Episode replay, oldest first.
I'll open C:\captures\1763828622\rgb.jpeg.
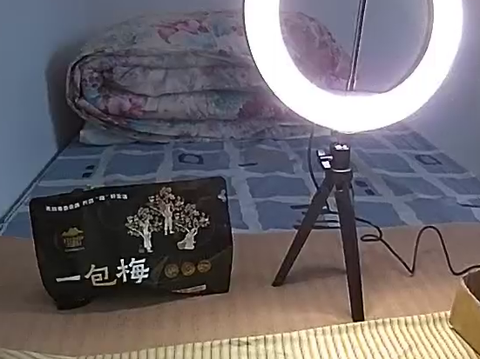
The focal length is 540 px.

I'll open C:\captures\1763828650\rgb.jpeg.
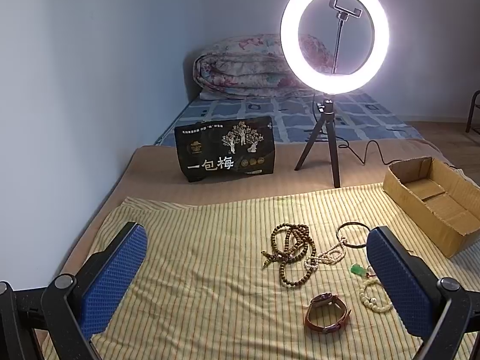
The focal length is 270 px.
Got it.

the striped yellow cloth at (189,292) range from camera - 0.358 m
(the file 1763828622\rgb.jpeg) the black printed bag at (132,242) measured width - 0.128 m
